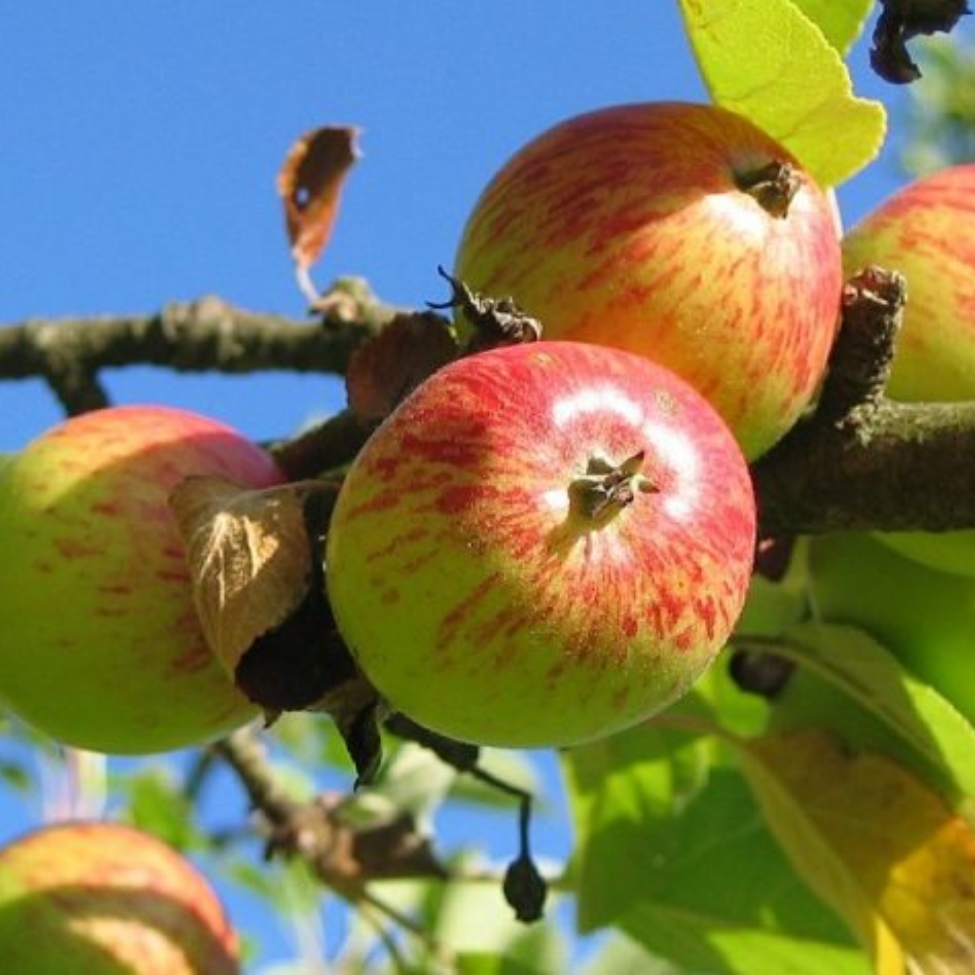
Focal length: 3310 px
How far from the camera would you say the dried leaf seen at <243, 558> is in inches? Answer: 20 inches
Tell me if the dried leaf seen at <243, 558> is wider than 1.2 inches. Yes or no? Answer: no
